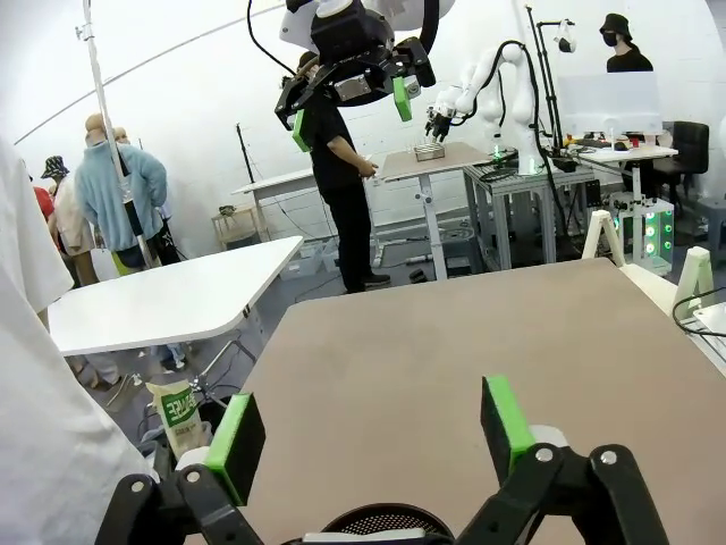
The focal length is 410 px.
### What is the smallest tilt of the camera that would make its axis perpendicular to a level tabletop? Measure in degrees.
69 degrees.

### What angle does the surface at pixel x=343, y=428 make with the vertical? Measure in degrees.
90 degrees.

